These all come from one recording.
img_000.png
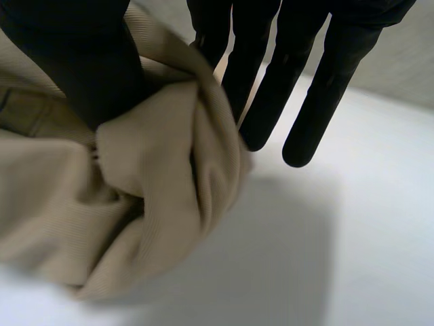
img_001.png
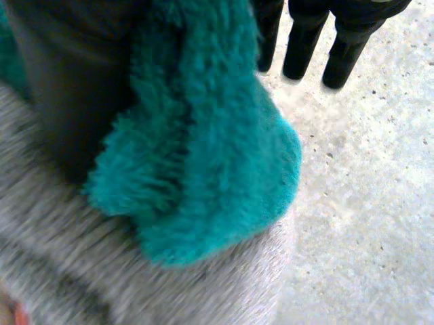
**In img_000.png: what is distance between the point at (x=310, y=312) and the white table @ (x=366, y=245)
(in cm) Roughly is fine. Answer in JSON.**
{"result_cm": 6}

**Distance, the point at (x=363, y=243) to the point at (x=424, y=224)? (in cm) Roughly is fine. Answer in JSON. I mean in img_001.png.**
{"result_cm": 12}

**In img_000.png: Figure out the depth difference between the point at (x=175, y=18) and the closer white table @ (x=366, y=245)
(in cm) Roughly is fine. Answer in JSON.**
{"result_cm": 61}

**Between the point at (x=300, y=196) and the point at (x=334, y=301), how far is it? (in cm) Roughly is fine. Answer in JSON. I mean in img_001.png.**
{"result_cm": 25}

